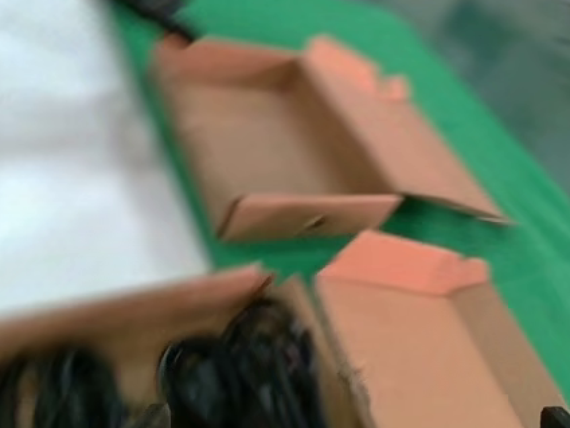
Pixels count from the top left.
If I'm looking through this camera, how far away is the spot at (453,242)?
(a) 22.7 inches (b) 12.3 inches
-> (a) 22.7 inches
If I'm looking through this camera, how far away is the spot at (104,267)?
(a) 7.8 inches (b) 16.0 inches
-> (b) 16.0 inches
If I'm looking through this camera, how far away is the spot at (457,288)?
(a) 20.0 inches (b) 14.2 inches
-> (a) 20.0 inches
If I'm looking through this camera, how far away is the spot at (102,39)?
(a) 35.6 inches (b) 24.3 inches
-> (b) 24.3 inches
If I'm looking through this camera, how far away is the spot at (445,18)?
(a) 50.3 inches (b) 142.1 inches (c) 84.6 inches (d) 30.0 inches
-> (b) 142.1 inches
